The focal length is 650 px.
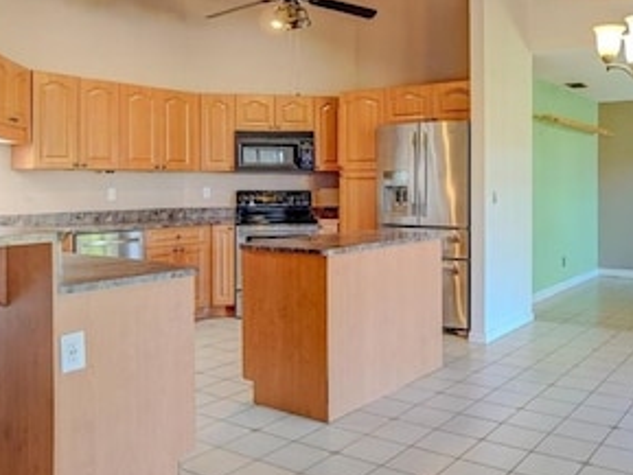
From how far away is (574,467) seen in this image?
296 cm

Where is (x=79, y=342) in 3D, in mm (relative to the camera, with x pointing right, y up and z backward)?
(-838, -369, -2531)

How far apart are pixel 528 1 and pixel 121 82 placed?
377cm

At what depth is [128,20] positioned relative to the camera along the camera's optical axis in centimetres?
621

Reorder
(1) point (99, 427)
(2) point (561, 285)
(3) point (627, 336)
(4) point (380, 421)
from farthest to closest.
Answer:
(2) point (561, 285) > (3) point (627, 336) > (4) point (380, 421) > (1) point (99, 427)

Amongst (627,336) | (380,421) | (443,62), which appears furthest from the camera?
(443,62)

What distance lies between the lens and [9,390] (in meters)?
2.63

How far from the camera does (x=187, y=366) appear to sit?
2.95 meters

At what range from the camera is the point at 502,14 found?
5191 millimetres

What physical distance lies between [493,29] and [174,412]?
3.87 meters

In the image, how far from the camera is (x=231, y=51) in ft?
22.0

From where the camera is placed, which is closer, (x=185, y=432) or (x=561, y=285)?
(x=185, y=432)

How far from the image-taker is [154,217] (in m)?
6.48

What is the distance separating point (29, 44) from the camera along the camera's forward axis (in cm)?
559

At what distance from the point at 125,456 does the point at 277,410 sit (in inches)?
49.6

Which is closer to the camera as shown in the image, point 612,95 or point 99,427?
point 99,427

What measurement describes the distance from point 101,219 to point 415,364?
11.0ft

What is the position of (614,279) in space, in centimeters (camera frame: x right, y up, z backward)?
(405, -56, -847)

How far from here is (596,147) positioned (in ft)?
28.7

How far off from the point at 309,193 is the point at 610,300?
11.5 feet

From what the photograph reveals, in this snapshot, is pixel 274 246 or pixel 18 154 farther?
pixel 18 154

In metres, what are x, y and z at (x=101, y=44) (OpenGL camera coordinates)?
(-1.91, 1.77, -6.06)

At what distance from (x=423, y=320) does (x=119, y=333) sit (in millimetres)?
2276
